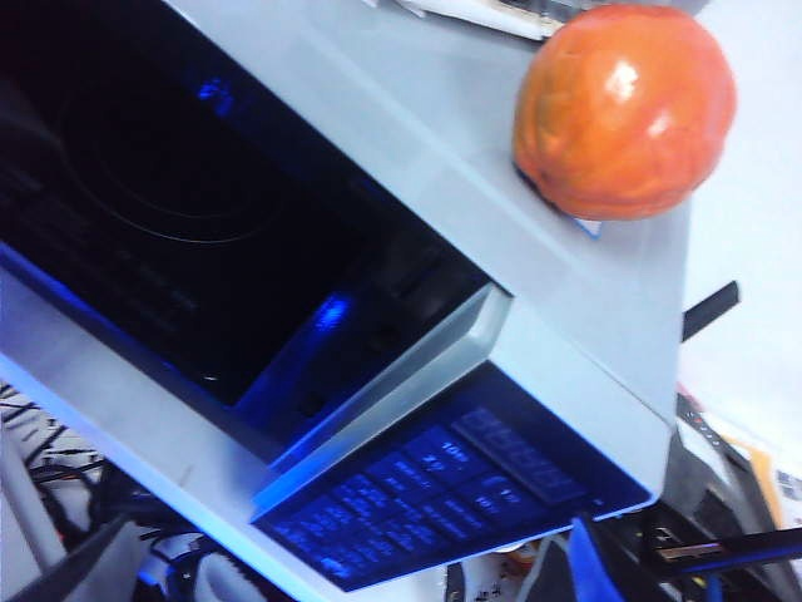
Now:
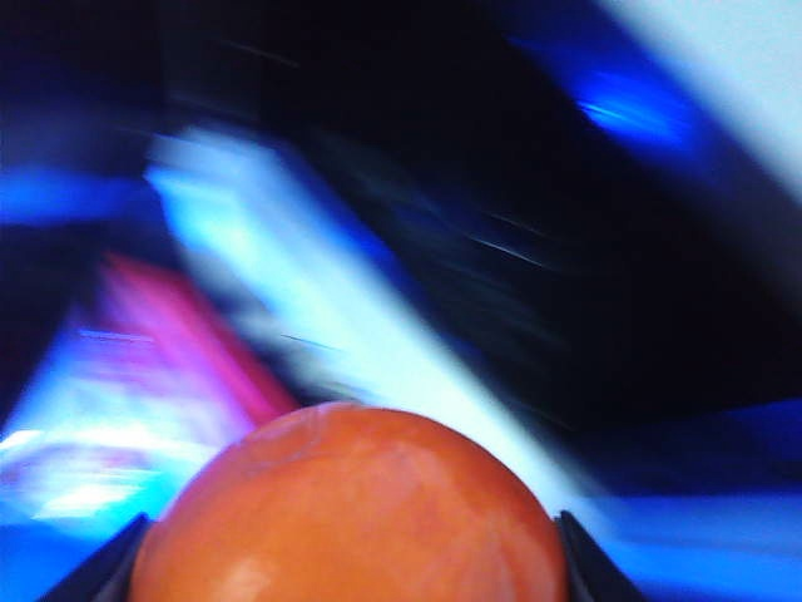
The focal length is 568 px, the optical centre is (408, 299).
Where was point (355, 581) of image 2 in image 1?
out of view
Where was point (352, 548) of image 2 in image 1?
out of view
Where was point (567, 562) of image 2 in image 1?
on the gripper
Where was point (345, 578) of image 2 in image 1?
out of view
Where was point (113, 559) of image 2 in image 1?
on the gripper
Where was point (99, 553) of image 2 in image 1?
on the gripper
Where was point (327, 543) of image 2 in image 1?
out of view
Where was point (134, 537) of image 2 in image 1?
on the gripper
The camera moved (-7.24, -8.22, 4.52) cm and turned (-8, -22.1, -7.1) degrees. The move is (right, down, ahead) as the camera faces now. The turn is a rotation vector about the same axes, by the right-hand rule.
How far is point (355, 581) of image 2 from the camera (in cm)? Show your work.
Match in image 1: out of view, so can't triangulate
Estimated depth ≈ 7.2 cm
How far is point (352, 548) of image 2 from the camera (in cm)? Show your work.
Match in image 1: out of view, so can't triangulate
Estimated depth ≈ 7.5 cm
